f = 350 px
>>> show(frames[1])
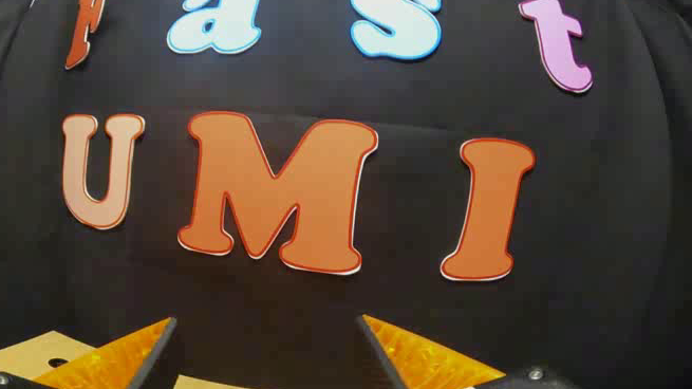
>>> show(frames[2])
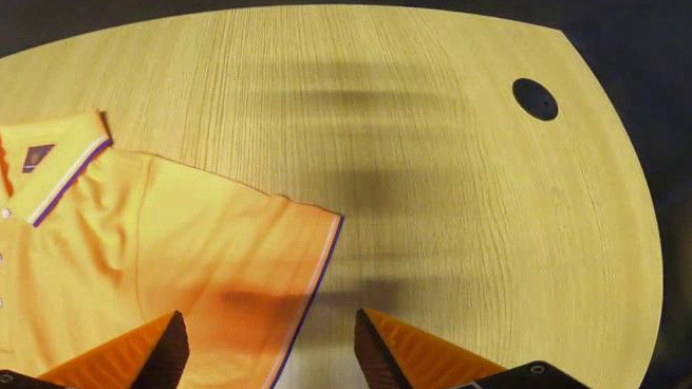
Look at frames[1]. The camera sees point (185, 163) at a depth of 60.4 cm.
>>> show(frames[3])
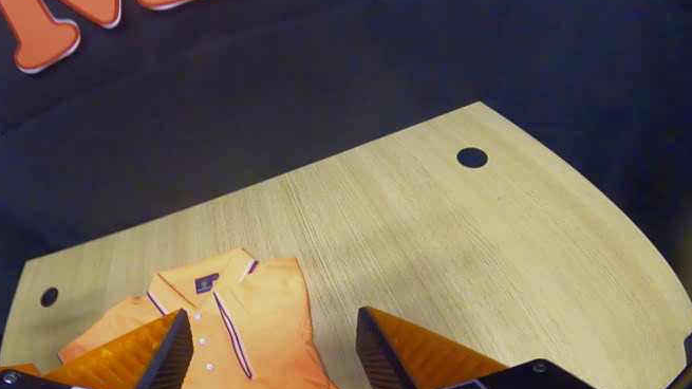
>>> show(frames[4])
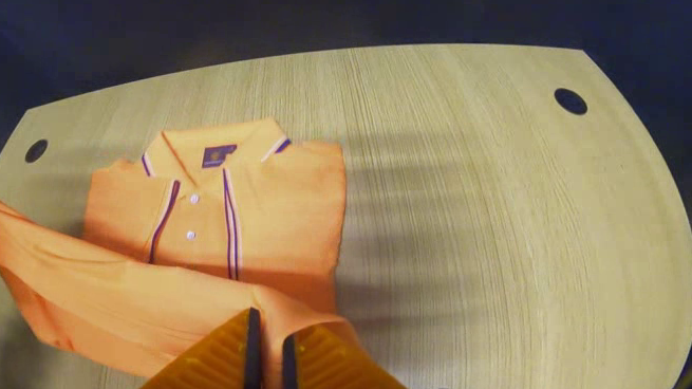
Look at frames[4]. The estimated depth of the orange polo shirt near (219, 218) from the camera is 32.7 cm.
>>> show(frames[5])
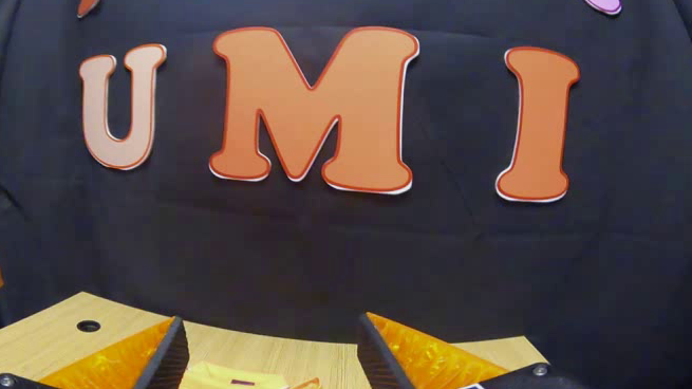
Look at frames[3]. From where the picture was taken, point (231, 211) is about 55.9 cm away.
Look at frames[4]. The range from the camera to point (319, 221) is 31.6 cm.
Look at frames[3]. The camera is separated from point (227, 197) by 58.9 cm.
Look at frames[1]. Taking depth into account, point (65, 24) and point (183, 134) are 56.2 cm apart.
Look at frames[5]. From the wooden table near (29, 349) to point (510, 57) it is 105.4 cm.
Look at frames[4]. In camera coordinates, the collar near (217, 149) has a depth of 38.8 cm.
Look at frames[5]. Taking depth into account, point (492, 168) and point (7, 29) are 119.9 cm apart.
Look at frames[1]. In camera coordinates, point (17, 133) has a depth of 53.5 cm.
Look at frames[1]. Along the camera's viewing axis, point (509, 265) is 61.8 cm out.
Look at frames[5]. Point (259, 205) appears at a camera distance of 59.0 cm.
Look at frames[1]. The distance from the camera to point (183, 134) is 60.4 cm.
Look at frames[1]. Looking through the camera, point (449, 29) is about 61.7 cm away.
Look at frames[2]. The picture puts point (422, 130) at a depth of 25.3 cm.
